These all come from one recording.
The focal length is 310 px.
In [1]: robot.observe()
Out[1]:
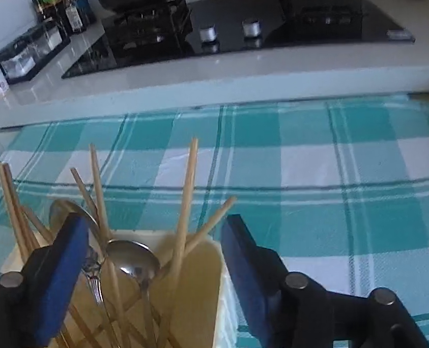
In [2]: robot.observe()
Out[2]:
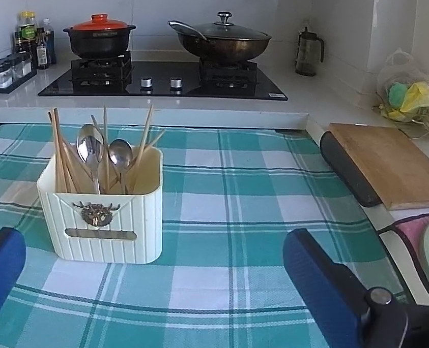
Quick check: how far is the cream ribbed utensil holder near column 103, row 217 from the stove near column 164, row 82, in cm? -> 66.9 centimetres.
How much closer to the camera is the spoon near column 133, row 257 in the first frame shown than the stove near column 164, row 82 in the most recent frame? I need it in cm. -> 75.1 centimetres.
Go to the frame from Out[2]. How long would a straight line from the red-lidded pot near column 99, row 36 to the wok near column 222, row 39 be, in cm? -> 39.0 centimetres.
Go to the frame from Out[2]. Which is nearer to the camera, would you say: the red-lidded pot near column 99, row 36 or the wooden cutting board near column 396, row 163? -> The wooden cutting board.
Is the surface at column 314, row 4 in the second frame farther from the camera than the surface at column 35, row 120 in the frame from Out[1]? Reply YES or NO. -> YES.
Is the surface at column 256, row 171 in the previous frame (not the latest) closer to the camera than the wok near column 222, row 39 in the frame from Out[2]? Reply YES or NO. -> YES.
